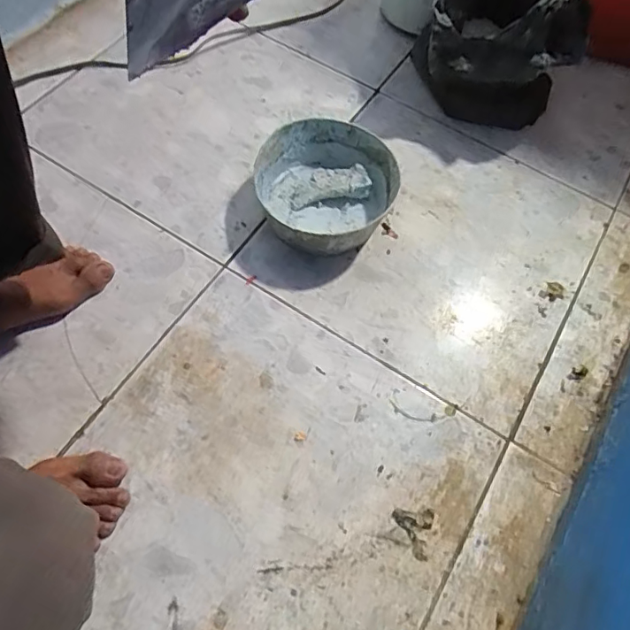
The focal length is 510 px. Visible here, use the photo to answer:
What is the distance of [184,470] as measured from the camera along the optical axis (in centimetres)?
53.9

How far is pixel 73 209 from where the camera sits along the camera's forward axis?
676 mm

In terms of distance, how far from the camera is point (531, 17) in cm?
65.5

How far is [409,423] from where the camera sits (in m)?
0.579

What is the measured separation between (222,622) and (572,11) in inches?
31.45

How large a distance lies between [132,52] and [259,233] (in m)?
0.369

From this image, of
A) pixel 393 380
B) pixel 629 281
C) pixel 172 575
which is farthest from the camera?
pixel 629 281

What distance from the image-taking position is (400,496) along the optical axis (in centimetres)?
54.2

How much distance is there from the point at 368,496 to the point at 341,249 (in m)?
0.308

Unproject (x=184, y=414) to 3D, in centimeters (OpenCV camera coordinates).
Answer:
(-14.6, 11.1, 56.6)

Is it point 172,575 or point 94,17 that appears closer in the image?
point 172,575

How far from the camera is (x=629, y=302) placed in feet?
2.183

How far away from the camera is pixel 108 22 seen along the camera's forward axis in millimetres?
890

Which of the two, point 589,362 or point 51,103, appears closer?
point 589,362

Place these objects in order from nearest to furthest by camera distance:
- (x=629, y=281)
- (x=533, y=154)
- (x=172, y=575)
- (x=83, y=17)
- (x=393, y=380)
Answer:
1. (x=172, y=575)
2. (x=393, y=380)
3. (x=629, y=281)
4. (x=533, y=154)
5. (x=83, y=17)

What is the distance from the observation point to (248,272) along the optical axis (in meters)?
0.654

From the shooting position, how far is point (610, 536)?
18.11 inches

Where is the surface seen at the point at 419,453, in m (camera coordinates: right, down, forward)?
(0.117, 0.155, 0.564)

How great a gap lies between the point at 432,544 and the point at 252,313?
1.076ft

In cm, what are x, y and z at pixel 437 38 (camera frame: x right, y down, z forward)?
(16.9, -38.2, 69.9)

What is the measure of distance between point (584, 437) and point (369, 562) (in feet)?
0.938

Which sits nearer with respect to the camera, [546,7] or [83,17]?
[546,7]

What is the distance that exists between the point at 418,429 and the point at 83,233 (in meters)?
0.491
